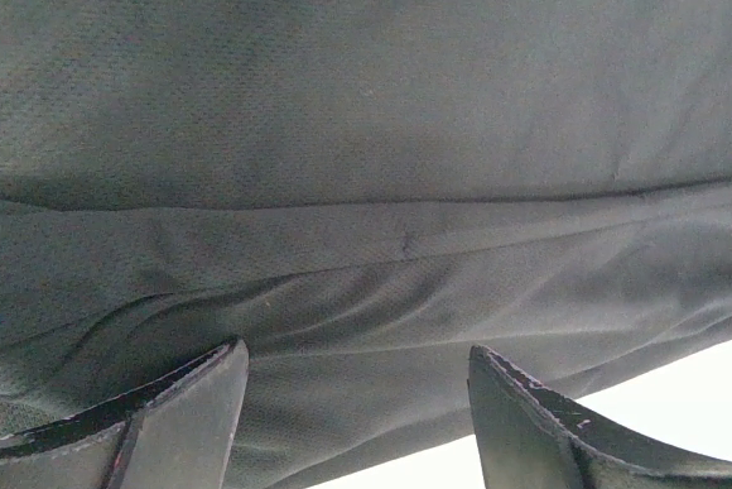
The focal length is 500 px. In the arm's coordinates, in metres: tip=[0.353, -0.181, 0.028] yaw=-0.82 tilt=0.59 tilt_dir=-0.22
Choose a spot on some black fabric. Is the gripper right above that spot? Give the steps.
Black fabric: at (367, 182)
Going straight down, the gripper lands at: (333, 330)
Gap right in the picture ~ 0.015 m
Gap up in the picture ~ 0.046 m
Picture right, in the arm's axes = (cos(yaw), sin(yaw)) = (cos(-0.82), sin(-0.82)) = (0.682, -0.731)
Picture up, in the arm's axes = (-sin(yaw), cos(yaw)) = (0.731, 0.682)
Move = gap right * picture right + gap up * picture up = 0.015 * (0.682, -0.731) + 0.046 * (0.731, 0.682) = (0.044, 0.020) m
Target = tip + move = (0.353, -0.181) + (0.044, 0.020) = (0.397, -0.161) m
Length of the move = sqrt(0.044**2 + 0.020**2) = 0.048 m
Lined up (within 0.02 m)? 0.048 >= 0.02, so no
